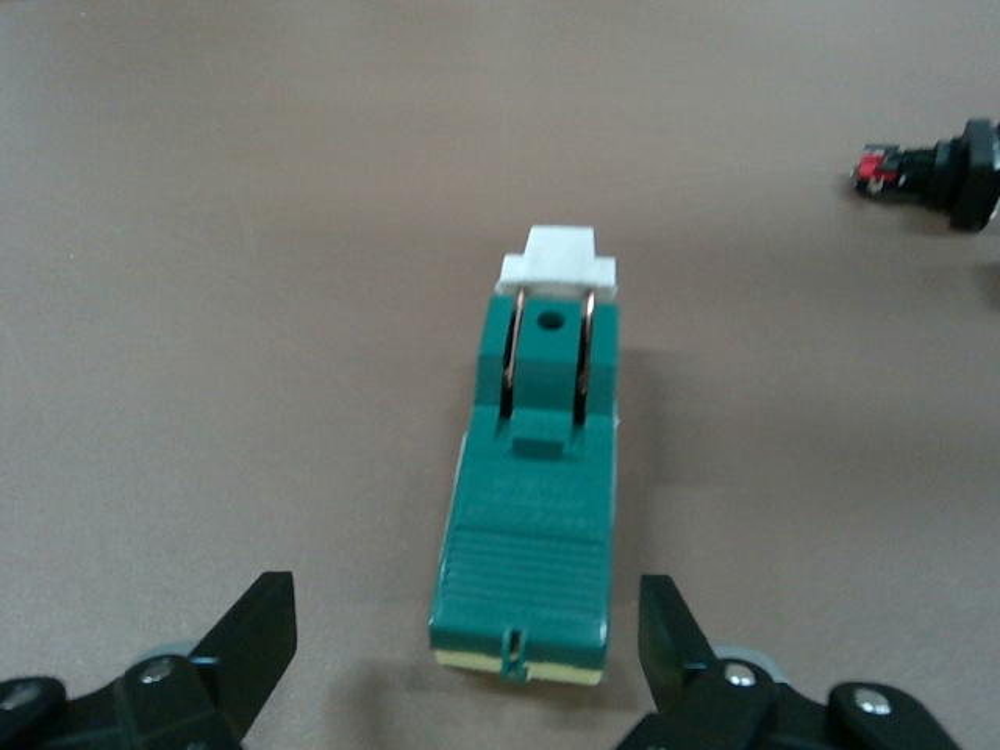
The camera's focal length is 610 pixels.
Could you estimate how far the load switch is from the camera? Reply in plain English.
The load switch appears at a camera distance of 0.162 meters.
What's the overall length of the load switch? Reply in plain English.
The estimated length of the load switch is 0.140 meters.
the load switch how wide
Reply in plain English.
The load switch is roughly 0.044 meters across.
